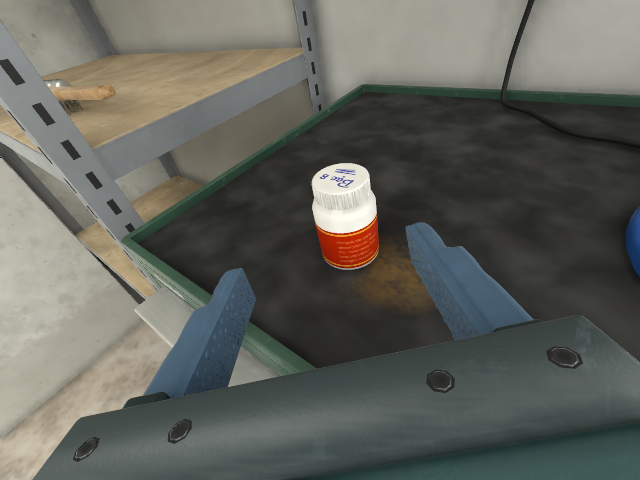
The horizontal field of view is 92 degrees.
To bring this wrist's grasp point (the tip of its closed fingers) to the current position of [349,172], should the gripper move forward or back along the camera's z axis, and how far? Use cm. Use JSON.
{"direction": "forward", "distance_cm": 5.7}

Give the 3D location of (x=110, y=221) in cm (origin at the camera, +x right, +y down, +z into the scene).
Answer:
(-25.9, -2.3, 38.0)

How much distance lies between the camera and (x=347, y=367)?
0.205ft

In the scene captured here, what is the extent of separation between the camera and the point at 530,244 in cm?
22.8

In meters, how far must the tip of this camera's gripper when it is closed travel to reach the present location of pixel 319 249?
0.111

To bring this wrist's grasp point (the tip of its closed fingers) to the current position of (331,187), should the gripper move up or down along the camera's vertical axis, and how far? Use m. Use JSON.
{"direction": "up", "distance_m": 0.046}

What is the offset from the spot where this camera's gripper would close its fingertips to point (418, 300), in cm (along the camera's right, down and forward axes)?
(6.4, 2.9, 5.6)

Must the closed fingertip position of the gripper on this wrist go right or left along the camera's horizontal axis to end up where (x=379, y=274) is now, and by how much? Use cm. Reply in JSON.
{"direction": "right", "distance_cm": 4.2}

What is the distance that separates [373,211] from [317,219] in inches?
1.55

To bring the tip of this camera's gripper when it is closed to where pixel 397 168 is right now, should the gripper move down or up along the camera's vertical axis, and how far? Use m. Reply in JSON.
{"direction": "up", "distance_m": 0.091}

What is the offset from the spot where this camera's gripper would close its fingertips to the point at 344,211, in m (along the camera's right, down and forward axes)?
(0.013, -0.031, 0.051)

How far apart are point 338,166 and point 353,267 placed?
76 mm

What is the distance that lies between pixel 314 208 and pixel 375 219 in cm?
4.4

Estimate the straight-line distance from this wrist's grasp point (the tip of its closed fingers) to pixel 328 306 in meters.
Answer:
0.074

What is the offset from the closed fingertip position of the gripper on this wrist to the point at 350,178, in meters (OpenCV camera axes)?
(0.017, -0.053, 0.052)

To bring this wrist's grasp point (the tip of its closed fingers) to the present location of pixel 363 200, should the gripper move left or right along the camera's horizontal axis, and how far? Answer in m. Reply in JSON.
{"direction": "right", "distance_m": 0.026}

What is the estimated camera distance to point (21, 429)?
47.27 inches

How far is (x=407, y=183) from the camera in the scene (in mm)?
313

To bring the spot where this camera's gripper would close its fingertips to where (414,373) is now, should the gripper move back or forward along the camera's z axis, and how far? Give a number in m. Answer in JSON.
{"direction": "back", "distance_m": 0.095}

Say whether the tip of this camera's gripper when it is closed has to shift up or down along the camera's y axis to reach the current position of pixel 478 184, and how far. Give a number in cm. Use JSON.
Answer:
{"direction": "up", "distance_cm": 6.5}
